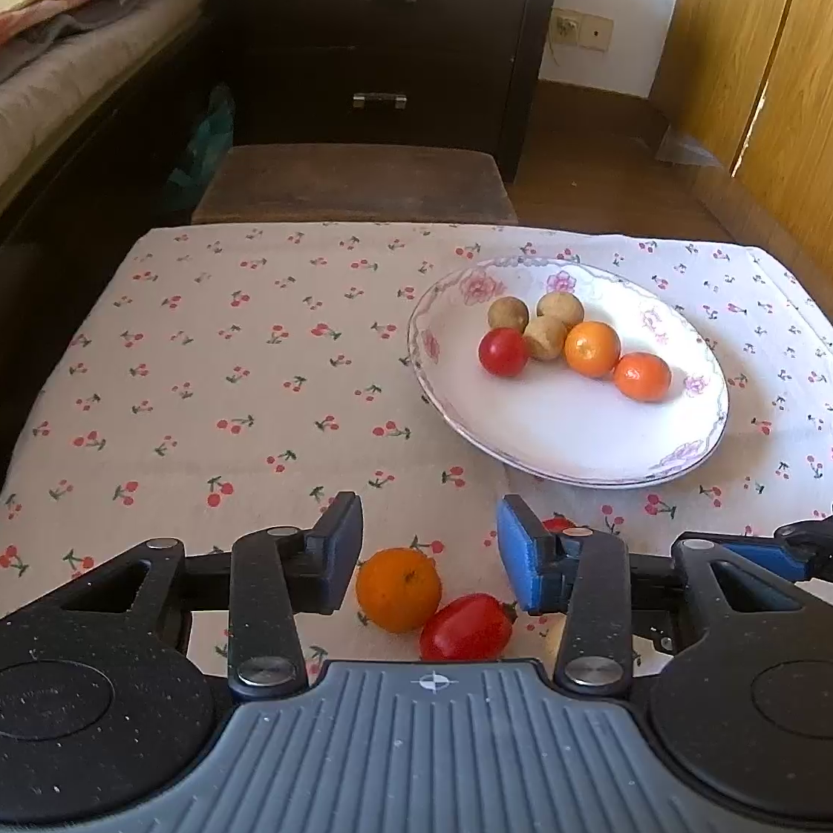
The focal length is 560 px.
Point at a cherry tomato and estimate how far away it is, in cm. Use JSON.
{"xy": [502, 350], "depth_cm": 30.5}
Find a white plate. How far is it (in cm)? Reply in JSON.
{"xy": [560, 425], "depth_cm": 29.6}
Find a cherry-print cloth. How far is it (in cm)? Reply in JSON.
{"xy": [234, 381], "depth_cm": 29.7}
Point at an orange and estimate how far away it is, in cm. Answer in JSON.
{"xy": [399, 589], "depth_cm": 20.0}
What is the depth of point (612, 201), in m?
1.07
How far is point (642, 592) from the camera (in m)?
0.09
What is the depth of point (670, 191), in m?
1.16
